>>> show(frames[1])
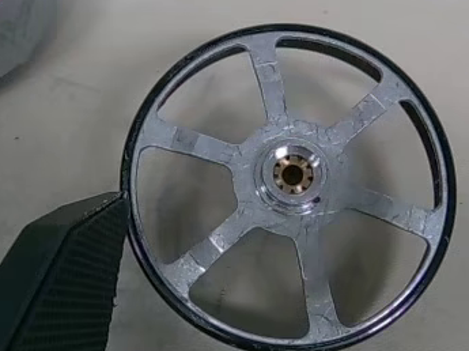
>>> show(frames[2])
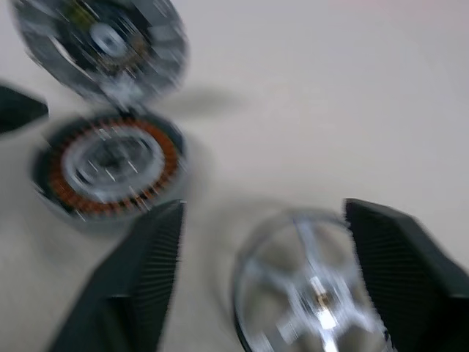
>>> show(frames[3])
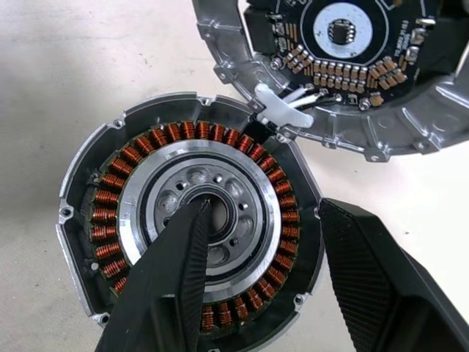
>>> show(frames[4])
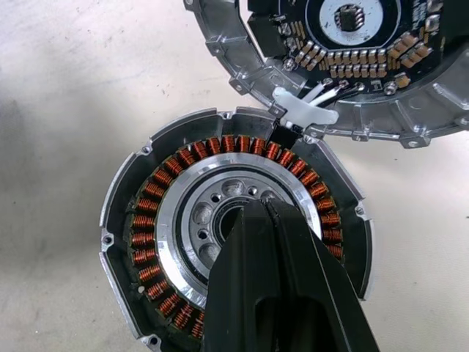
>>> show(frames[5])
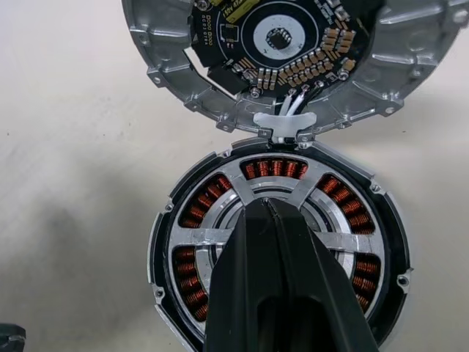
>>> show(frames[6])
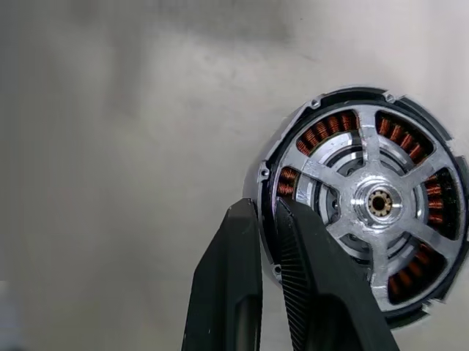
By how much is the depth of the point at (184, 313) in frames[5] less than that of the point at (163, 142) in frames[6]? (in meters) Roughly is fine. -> 0.03 m
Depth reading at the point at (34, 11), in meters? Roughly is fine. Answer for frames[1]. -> Around 0.16 m
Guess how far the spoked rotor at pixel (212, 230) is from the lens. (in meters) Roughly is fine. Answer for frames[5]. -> Around 0.12 m
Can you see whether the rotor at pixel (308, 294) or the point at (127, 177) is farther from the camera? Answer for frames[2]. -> The point at (127, 177)
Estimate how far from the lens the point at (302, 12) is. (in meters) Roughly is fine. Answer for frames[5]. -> Around 0.08 m
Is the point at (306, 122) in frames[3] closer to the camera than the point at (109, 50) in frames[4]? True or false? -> True
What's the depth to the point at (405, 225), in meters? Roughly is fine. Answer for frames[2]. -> Around 0.07 m
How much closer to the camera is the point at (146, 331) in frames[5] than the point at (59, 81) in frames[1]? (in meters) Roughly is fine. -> 0.04 m
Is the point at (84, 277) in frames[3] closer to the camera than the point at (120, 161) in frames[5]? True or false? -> True
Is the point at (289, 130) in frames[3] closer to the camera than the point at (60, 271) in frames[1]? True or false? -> False
